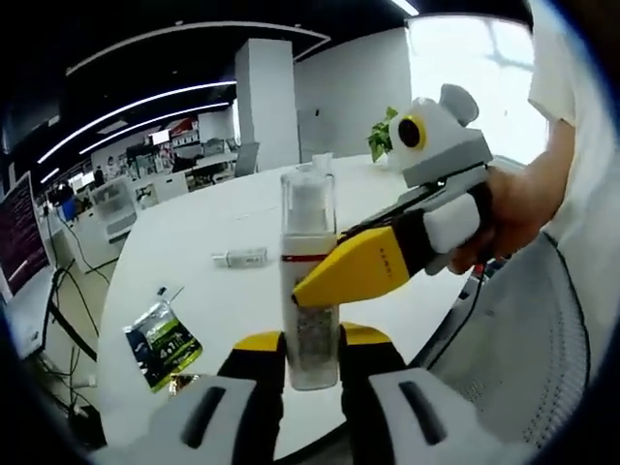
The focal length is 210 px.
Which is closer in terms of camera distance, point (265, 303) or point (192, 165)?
point (265, 303)

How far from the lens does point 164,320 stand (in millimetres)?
260

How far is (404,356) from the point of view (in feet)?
0.69

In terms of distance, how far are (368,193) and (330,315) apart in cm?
70.5

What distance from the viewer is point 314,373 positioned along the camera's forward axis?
0.09m

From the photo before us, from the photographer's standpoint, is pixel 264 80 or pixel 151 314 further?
pixel 264 80

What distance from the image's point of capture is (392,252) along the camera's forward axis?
0.260ft

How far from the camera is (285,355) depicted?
0.311 ft

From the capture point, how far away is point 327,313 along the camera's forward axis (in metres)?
0.09

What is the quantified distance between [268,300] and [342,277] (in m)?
0.27

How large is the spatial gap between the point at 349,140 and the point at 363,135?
1.024ft

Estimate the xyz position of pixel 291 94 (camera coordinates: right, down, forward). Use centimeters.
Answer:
(-35.0, -217.0, 266.6)

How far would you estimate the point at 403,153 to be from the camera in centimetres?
14.3

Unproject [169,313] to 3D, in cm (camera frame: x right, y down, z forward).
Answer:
(-25.6, 14.3, 27.5)

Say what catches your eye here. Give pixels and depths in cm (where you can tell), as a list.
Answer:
- tall clear bottle (314, 341)
- potted plant (382, 136): 90.6 cm
- small white tube (239, 258): 38.6 cm
- green sachet (162, 341): 22.1 cm
- white tabletop (194, 281): 35.5 cm

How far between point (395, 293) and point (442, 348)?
0.13 meters

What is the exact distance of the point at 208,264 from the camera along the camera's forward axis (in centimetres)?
40.2

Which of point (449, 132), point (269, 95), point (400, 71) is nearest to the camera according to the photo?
point (449, 132)
